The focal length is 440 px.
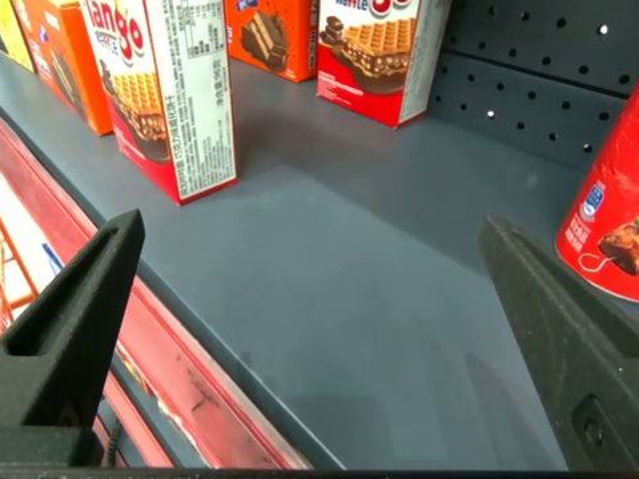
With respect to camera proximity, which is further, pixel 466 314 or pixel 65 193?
pixel 65 193

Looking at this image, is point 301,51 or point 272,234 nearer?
point 272,234

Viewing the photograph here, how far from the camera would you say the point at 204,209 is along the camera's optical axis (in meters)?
0.285

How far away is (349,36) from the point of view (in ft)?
1.242

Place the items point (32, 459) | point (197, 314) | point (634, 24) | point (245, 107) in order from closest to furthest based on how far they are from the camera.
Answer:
point (32, 459) < point (197, 314) < point (634, 24) < point (245, 107)

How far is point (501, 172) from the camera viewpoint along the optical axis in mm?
339

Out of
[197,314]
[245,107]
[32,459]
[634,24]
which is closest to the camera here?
[32,459]

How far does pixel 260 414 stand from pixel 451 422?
0.079 meters

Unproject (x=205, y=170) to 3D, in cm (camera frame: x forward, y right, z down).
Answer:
(28.6, -7.6, -4.6)

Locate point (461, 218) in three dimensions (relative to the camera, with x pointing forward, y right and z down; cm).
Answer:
(29.0, 9.1, -1.3)

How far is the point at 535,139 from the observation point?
372 mm

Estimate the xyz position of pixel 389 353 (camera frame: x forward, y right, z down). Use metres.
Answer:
(0.206, 0.032, 0.053)

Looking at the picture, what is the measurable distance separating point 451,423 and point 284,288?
0.102 m

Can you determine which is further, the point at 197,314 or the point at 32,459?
the point at 197,314

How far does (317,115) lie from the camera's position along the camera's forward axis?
40.4cm

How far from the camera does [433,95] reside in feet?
1.348

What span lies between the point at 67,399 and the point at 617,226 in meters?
0.256

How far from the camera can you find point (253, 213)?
0.284 metres

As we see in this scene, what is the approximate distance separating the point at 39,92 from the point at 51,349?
1.532 ft

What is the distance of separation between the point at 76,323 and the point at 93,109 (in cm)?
33.6

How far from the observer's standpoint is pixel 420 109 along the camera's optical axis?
41.1 centimetres

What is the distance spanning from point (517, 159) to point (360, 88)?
0.145 meters

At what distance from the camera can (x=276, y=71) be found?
1.566 ft
